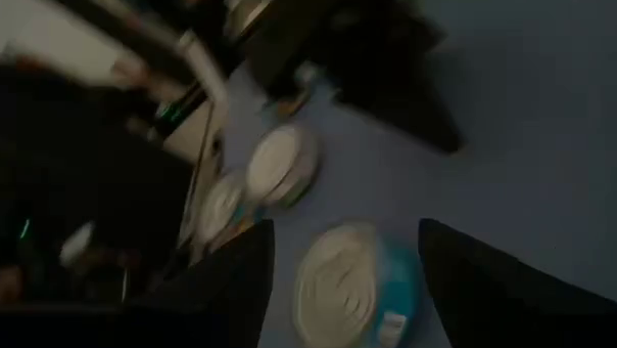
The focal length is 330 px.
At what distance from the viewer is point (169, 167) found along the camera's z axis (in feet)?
8.54

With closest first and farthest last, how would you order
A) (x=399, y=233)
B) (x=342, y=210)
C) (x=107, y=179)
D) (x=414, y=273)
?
(x=414, y=273), (x=399, y=233), (x=342, y=210), (x=107, y=179)

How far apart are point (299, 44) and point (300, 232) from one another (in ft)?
0.66

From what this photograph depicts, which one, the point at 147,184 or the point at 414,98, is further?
the point at 147,184

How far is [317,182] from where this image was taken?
1.041 feet

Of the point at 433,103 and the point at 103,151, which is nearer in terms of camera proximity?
the point at 433,103

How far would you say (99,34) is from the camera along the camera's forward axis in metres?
2.84

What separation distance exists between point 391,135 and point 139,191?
2.47 metres

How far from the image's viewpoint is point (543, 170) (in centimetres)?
18.5

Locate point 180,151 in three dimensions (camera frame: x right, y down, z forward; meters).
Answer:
(-1.088, -0.187, 2.817)

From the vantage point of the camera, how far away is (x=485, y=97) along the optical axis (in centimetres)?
22.9

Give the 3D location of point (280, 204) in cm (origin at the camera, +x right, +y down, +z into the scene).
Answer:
(-2.7, 2.9, 32.5)

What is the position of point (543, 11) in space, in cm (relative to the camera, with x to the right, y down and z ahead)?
(16.3, -11.2, 22.5)

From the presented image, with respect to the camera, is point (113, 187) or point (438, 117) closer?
point (438, 117)

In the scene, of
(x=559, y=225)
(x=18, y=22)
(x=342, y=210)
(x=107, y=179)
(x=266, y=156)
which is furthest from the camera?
(x=18, y=22)

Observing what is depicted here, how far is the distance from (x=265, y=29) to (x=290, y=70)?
2.0 cm

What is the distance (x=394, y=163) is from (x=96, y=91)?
2.123ft

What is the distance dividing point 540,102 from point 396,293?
14.6 cm

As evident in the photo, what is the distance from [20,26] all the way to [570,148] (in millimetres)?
4162

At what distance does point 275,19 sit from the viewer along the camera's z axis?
0.14m

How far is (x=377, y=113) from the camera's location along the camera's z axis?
20.1 cm

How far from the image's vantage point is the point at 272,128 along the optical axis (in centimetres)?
41.9

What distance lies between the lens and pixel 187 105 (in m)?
0.70
